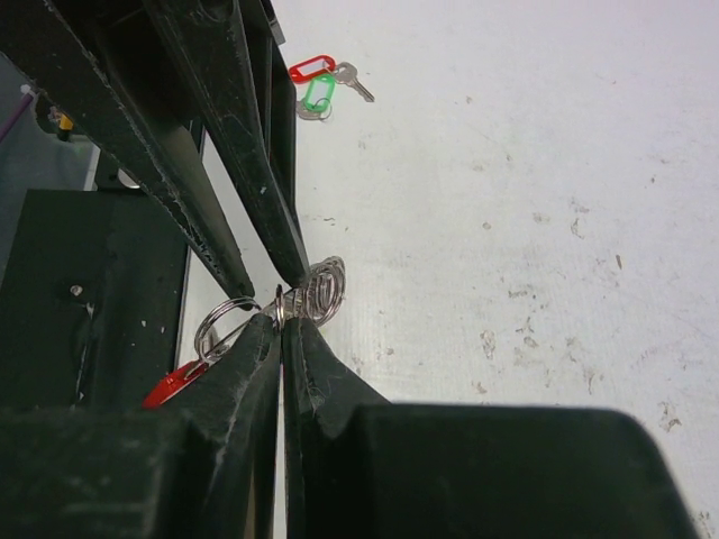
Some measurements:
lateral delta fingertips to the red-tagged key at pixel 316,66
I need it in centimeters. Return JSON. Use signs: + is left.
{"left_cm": -2.8}
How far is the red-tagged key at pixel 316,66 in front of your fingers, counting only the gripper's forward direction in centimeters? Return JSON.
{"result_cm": 36.6}
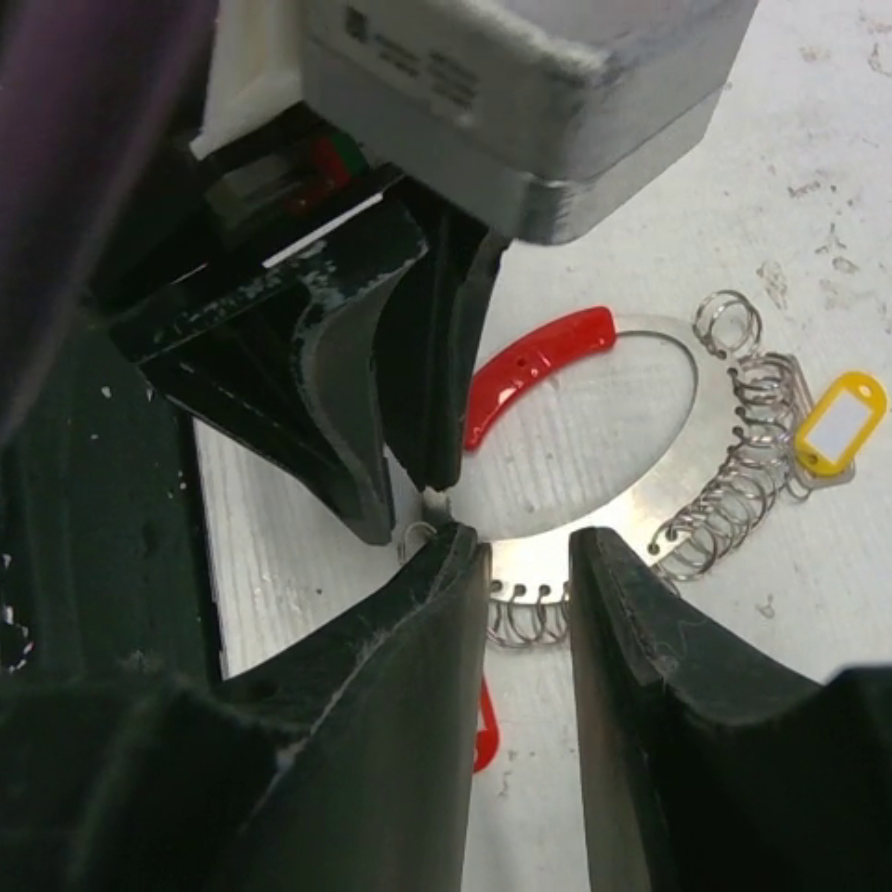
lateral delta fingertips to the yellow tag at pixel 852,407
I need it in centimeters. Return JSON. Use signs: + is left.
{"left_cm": -12.0}
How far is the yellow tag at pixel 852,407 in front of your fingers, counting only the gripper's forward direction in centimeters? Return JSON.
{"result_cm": 12.4}
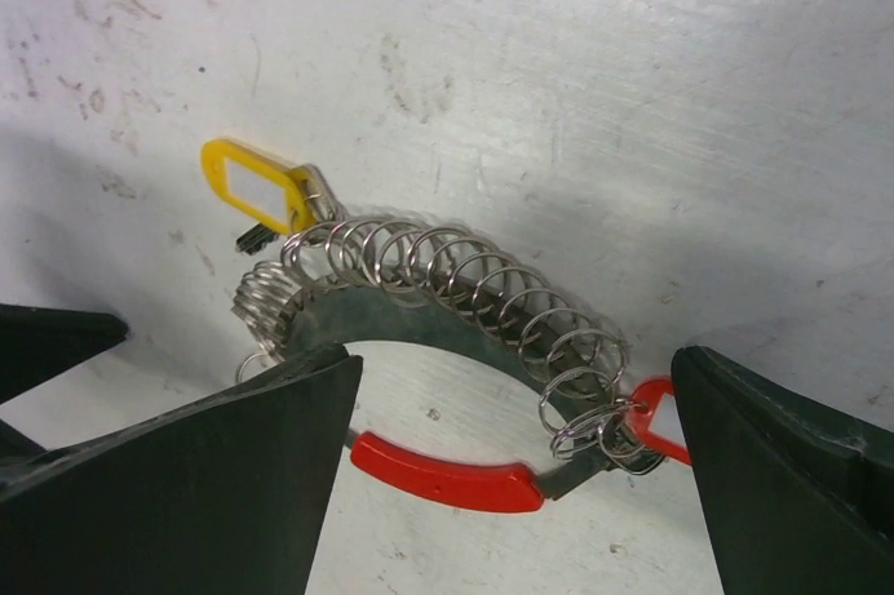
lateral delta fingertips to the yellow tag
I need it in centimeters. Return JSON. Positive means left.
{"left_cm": 8.8}
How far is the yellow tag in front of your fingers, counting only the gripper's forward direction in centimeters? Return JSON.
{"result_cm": 6.3}
